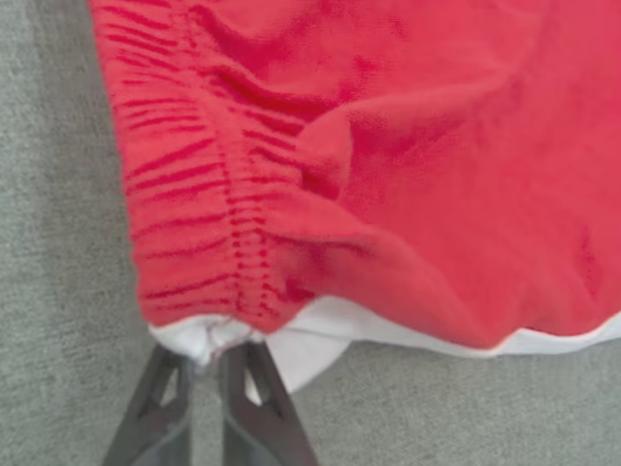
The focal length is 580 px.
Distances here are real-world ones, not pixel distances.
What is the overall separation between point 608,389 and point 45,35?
18.9 centimetres

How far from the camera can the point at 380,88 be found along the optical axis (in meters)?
0.15

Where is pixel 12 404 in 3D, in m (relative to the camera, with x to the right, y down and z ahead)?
(-0.054, 0.031, 0.096)

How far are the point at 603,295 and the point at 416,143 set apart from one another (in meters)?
0.07

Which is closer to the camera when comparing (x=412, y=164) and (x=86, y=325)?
(x=86, y=325)

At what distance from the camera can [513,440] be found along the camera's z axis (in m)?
0.17

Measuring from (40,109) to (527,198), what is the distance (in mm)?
131

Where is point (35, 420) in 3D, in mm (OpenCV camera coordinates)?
(-50, 35, 97)

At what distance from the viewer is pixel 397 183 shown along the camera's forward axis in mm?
148

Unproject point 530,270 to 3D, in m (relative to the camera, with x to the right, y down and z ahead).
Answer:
(0.056, 0.010, 0.162)

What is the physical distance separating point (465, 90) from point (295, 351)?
82 millimetres

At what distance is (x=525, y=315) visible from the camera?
15.8 centimetres

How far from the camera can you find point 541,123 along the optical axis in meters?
0.18

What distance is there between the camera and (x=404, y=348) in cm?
14.7

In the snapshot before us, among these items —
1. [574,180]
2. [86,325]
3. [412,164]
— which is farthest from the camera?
[574,180]

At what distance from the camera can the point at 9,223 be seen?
102 millimetres

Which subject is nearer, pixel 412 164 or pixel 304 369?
pixel 304 369

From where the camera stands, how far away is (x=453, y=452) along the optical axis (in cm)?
15.4

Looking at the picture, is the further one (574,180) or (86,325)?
(574,180)

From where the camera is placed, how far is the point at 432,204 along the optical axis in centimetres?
15.4

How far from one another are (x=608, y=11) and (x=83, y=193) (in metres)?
0.19

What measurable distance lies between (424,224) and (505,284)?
0.03 meters

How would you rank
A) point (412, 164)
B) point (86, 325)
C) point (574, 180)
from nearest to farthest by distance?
1. point (86, 325)
2. point (412, 164)
3. point (574, 180)
